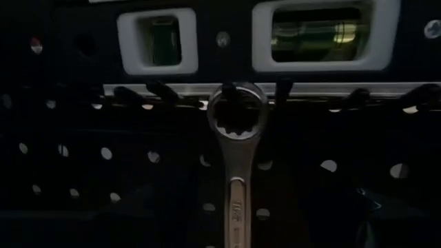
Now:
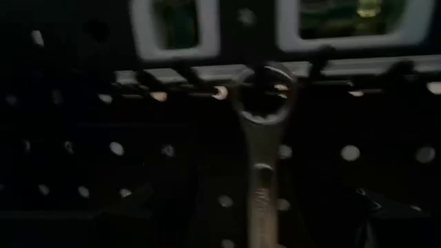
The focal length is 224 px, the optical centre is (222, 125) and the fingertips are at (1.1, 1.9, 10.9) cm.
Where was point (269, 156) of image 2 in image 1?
[243, 170]
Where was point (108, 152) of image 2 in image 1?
[99, 156]
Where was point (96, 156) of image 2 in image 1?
[88, 159]
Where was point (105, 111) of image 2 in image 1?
[96, 118]
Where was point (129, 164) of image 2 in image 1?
[120, 167]
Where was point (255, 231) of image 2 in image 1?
[231, 241]
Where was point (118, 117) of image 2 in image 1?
[108, 124]
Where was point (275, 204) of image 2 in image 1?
[251, 214]
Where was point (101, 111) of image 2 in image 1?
[92, 118]
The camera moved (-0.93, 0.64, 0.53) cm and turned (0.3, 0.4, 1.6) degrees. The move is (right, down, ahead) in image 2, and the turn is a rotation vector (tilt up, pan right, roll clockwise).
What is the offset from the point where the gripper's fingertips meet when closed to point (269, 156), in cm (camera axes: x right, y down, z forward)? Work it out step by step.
Match in image 1: (243, 170)
Lens distortion: small
Without the rotation = (243, 170) rotated by (-0.3, -0.4, -1.6) degrees = (243, 171)
Shift in x = 243 - 269 = -26 px
Pixels from centre = 243 - 222 = 21 px
Depth = (focal length * move right - pixels from centre * move ahead) / shift = (224 * (-0.93) - 21 * 0.53) / (-26) = (-208.32 - 11.13) / (-26) = -219.45 / (-26) = 8.4 cm
Right of the camera = (x - centre x) * depth / focal length = (269 - 222) * 8.4 / 224 = 1.8 cm
Down from the camera = (y - centre y) * depth / focal length = (156 - 125) * 8.4 / 224 = 1.2 cm
Offset = (right, down, depth) - fingertips = (1.8, 1.2, 8.4) - (1.1, 1.9, 10.9) = (0.7, -0.7, -2.5) cm
Between the fingers? maybe
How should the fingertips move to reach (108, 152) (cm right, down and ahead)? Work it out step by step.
Match in image 1: (99, 156)
Lens distortion: small
Without the rotation = (99, 156) rotated by (-0.3, -0.4, -1.6) degrees = (98, 161)
Shift in x = 98 - 108 = -10 px
Pixels from centre = 98 - 222 = -124 px
Depth = (focal length * move right - pixels from centre * move ahead) / shift = (224 * (-0.93) - (-124) * 0.53) / (-10) = (-208.32 - (-65.72)) / (-10) = -142.6 / (-10) = 14.3 cm
Right of the camera = (x - centre x) * depth / focal length = (108 - 222) * 14.3 / 224 = -7.3 cm
Down from the camera = (y - centre y) * depth / focal length = (152 - 125) * 14.3 / 224 = 1.7 cm
Offset = (right, down, depth) - fingertips = (-7.3, 1.7, 14.3) - (1.1, 1.9, 10.9) = (-8.4, -0.2, 3.4) cm
Between the fingers? no
